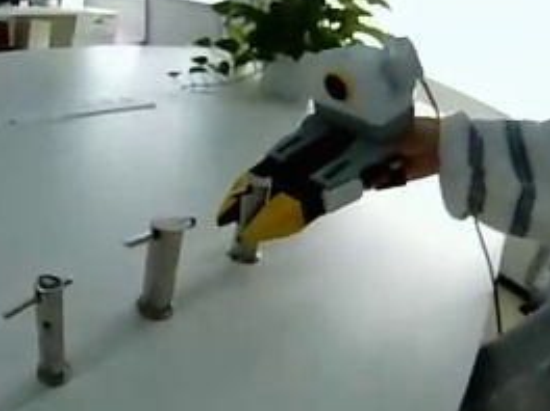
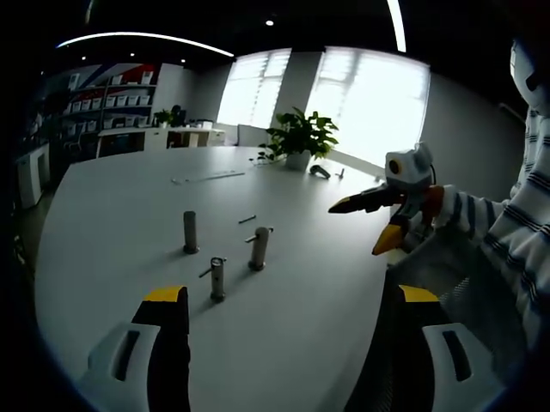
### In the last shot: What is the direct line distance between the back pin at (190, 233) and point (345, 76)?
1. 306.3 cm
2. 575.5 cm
1.

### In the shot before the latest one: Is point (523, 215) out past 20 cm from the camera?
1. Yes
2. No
1.

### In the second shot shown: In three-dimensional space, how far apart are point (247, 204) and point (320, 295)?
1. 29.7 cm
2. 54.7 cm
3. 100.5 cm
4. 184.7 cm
1.

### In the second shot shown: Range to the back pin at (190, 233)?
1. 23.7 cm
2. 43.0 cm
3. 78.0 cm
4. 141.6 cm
1.

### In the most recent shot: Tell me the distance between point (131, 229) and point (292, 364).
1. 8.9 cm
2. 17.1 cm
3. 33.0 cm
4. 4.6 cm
3.

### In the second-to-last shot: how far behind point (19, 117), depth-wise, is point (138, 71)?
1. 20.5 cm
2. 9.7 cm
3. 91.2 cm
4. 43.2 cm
4.

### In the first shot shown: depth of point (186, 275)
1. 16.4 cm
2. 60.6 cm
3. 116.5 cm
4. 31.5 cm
4.

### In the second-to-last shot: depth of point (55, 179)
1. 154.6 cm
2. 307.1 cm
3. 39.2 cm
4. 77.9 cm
3.

